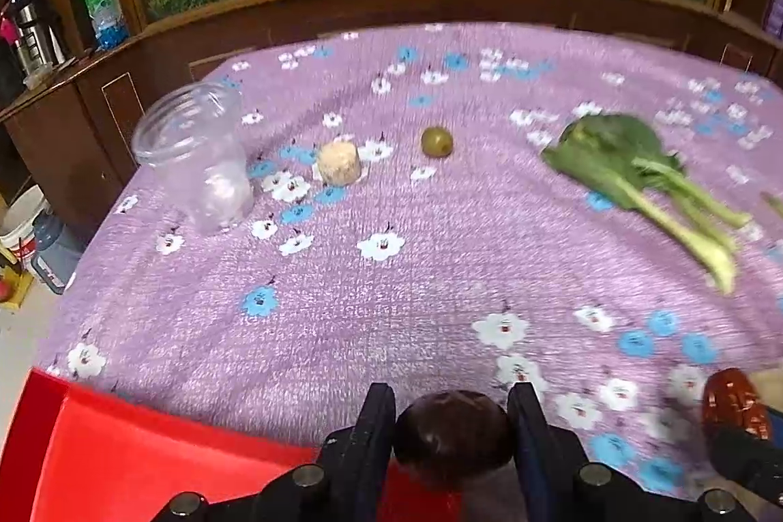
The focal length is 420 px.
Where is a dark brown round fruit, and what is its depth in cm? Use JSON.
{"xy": [454, 443], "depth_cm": 9.7}
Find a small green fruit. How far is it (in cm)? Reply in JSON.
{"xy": [436, 140], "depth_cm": 29.3}
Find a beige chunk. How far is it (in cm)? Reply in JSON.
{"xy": [337, 162], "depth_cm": 27.1}
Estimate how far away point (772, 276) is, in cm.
23.9
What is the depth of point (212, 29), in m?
0.864
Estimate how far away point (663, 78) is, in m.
0.430
